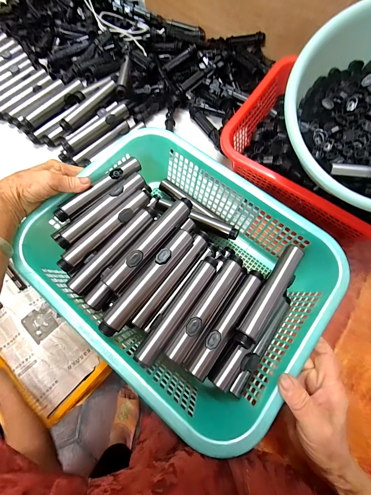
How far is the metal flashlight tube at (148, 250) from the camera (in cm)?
28.0
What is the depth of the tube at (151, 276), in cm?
26.5
